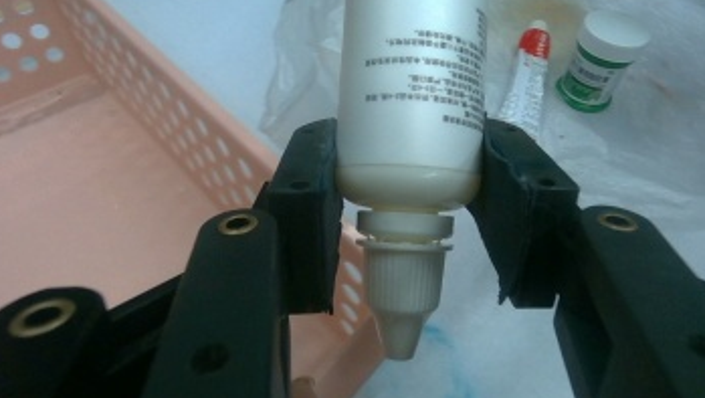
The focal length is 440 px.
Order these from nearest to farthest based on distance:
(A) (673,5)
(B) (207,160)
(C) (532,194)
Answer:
(C) (532,194), (B) (207,160), (A) (673,5)

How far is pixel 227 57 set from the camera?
1.037 feet

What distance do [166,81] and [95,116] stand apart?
0.12 meters

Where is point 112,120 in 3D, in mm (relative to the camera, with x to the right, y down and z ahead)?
(-146, -48, 276)

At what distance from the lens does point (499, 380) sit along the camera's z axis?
0.627 feet

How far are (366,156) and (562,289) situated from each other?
0.04 m

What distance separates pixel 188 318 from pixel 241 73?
0.28m

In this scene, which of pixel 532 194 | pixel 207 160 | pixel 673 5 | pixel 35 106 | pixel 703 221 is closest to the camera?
pixel 532 194

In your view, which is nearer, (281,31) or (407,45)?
(407,45)

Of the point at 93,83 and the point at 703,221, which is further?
the point at 93,83

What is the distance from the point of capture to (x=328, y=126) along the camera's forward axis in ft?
0.30

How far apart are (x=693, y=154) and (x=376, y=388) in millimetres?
248

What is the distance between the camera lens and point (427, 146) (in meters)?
0.07

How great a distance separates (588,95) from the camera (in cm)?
28.0

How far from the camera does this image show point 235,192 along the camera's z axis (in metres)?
0.20

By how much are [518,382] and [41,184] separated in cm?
26.4

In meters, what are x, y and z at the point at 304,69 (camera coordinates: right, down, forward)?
(-0.032, -0.087, 0.295)

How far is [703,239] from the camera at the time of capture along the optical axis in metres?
0.23

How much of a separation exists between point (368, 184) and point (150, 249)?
0.599ft

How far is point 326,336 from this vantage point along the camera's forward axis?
7.82 inches

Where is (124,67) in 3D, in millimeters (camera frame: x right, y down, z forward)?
(-116, -67, 228)

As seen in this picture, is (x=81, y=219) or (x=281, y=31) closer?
(x=81, y=219)

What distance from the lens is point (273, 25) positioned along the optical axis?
0.33 metres
